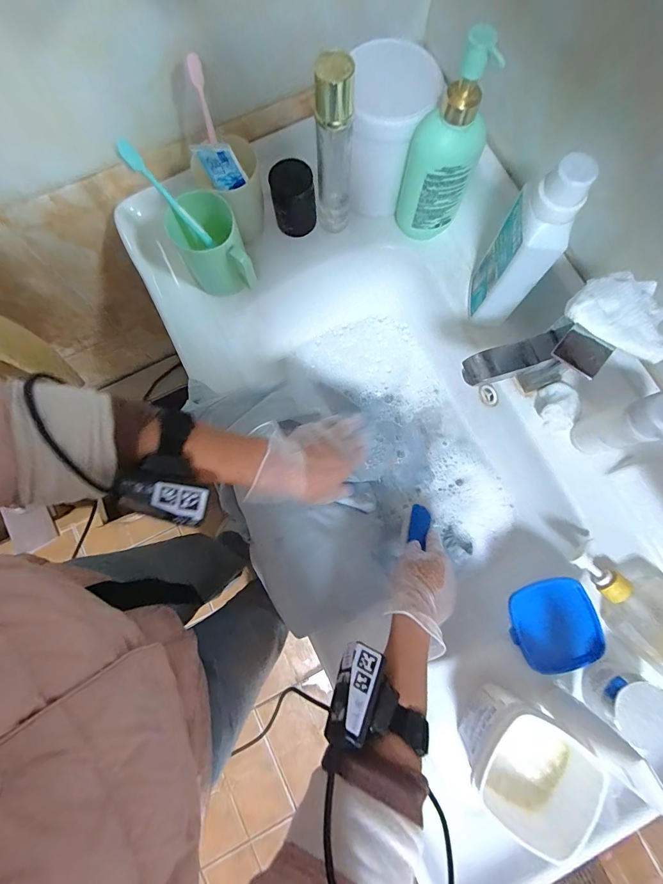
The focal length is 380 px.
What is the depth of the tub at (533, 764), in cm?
37.9
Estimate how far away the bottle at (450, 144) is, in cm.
43.0
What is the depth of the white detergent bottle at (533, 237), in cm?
41.3
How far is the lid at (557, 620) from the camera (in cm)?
44.1
